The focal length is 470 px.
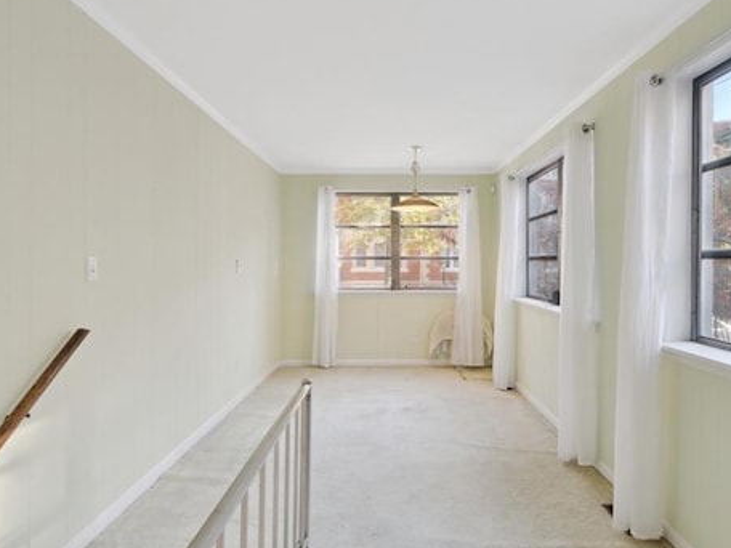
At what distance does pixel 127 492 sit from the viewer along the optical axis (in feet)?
8.77

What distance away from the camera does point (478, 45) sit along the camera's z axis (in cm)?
248

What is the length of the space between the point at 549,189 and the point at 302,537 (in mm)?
3630

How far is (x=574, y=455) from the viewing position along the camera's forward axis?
309cm

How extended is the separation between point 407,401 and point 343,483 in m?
1.75

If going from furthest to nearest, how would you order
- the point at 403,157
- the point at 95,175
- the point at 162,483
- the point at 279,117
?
1. the point at 403,157
2. the point at 279,117
3. the point at 162,483
4. the point at 95,175

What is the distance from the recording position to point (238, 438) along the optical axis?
365 cm

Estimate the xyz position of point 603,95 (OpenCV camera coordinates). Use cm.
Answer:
(153, -115, 287)

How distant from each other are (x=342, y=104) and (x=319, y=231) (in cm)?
261

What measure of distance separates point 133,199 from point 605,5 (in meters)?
2.62

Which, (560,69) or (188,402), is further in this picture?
(188,402)

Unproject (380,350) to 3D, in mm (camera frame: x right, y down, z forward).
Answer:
(219, 994, 6162)

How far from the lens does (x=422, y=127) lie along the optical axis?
408 centimetres

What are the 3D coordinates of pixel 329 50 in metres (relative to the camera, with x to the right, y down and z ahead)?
(-0.19, -1.24, 2.60)

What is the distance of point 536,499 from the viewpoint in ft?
8.60

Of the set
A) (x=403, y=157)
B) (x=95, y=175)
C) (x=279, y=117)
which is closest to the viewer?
(x=95, y=175)

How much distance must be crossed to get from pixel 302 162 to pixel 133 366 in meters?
3.47

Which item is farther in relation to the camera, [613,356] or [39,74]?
[613,356]

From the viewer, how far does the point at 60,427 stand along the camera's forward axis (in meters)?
2.16

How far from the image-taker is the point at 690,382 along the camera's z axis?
2013 millimetres

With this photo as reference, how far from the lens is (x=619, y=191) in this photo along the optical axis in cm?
269

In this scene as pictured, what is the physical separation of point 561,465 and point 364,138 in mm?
3232

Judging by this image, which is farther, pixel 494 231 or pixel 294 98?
pixel 494 231
